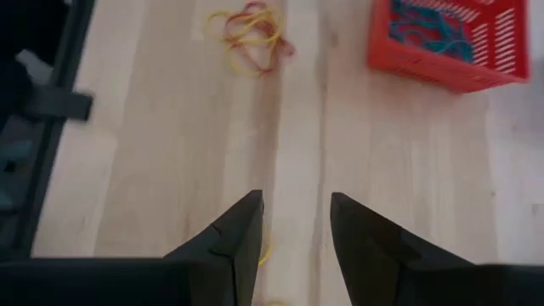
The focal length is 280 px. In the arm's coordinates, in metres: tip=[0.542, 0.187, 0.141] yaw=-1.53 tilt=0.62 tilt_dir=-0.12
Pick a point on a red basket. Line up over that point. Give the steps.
Red basket: at (494, 18)
Spot straight below the gripper: (267, 214)
Error right in the image ~ 0.245 m
Error up in the image ~ 0.209 m
Image right, in the arm's axes = (cos(yaw), sin(yaw)) = (cos(-1.53), sin(-1.53)) = (0.041, -0.999)
Image up, in the arm's axes = (-sin(yaw), cos(yaw)) = (0.999, 0.041)
Move = error right * image right + error up * image up = 0.245 * (0.041, -0.999) + 0.209 * (0.999, 0.041) = (0.219, -0.236) m
New position = tip + move = (0.542, 0.187) + (0.219, -0.236) = (0.761, -0.049) m
Distance to move = sqrt(0.219**2 + (-0.236)**2) = 0.322 m
Lined up already (within 0.02 m)? 0.322 >= 0.02, so no
